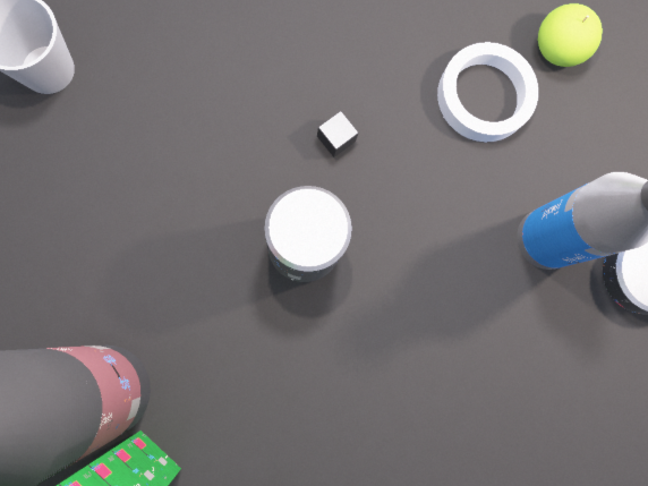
Estimate depth: the block at 337,134. Tell me briefly. That's 60.5 cm.
Estimate the distance from the camera to the spot at 23,103. Tell me briefly. 61.9 cm.
Which is the far one, the cup at 22,41 or the bottle at 600,219? Tell me briefly. It's the cup.
